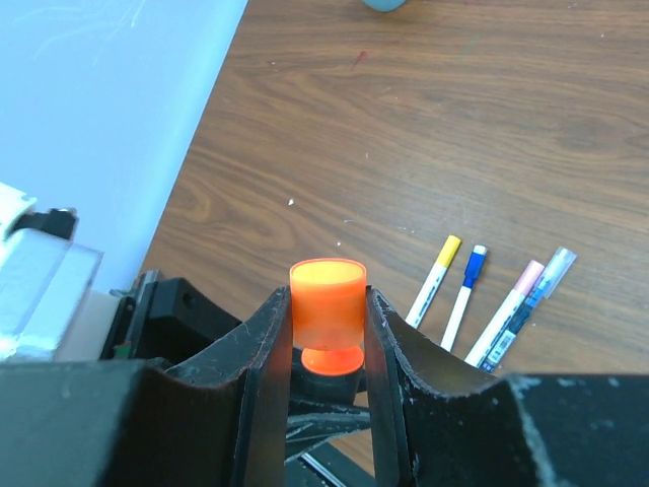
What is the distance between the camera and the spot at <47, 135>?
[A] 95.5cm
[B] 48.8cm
B
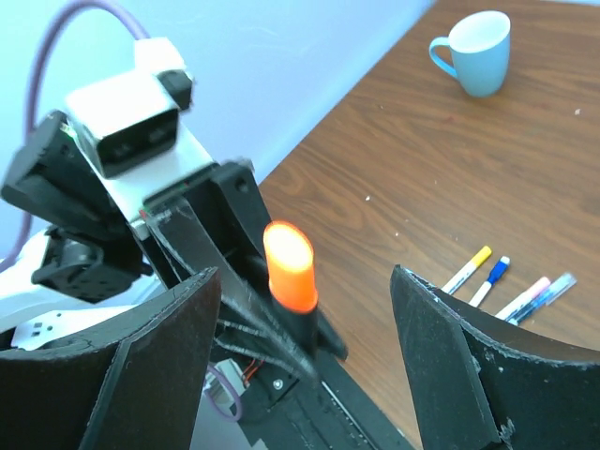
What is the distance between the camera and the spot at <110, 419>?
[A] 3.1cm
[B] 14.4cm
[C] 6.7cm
C
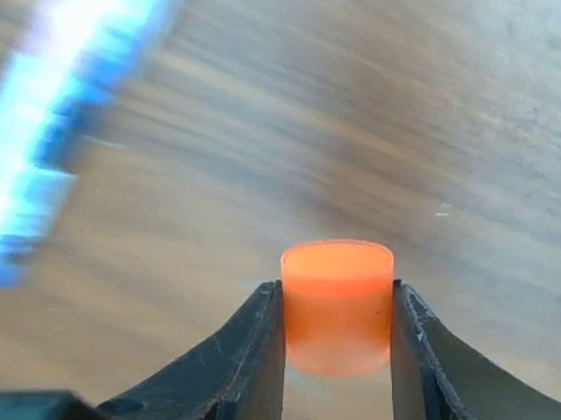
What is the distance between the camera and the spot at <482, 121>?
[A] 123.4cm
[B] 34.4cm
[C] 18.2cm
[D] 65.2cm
C
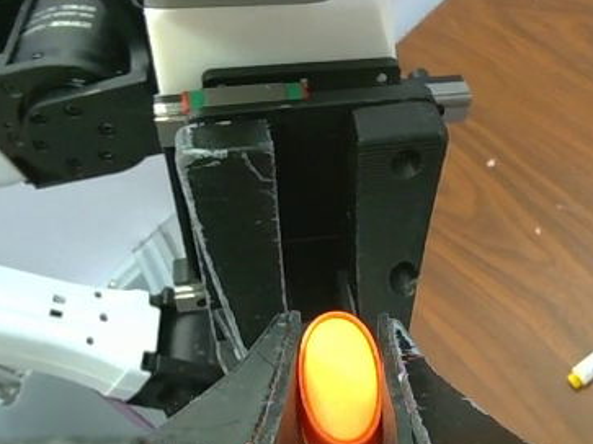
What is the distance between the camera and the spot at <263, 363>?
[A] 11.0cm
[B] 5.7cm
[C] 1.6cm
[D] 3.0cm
A
